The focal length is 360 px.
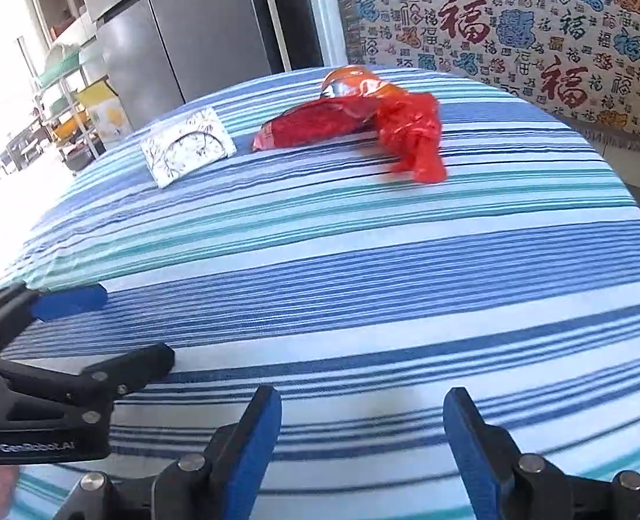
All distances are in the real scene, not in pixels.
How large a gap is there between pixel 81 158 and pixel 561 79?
7.595ft

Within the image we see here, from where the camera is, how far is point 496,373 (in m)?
0.137

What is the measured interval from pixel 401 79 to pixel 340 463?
0.437 meters

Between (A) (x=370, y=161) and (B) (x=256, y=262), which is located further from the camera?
(A) (x=370, y=161)

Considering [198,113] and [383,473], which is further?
[198,113]

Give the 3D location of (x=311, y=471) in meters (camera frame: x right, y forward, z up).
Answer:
(-0.005, 0.125, -0.084)

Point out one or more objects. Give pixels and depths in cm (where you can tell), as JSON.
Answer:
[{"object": "steel refrigerator", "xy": [164, 0]}, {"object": "flattened white floral paper carton", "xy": [187, 146], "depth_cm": 31.5}, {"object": "crumpled red plastic wrapper", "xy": [408, 127], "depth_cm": 23.9}, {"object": "patterned blanket-covered sofa", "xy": [542, 24], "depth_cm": 54.5}]

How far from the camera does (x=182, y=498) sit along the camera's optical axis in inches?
2.38

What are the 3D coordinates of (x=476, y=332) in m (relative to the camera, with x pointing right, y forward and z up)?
(0.073, 0.153, -0.033)

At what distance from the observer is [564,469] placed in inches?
3.87

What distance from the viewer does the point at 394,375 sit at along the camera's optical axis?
14.8 centimetres

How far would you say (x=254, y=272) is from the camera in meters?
0.212

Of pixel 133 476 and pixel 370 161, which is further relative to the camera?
pixel 370 161

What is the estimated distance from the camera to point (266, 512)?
0.116 metres

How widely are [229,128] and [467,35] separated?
2.088 feet

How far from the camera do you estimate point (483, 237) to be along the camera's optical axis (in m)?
0.194

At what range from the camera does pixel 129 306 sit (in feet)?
0.712

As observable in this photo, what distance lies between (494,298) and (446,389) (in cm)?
5.6
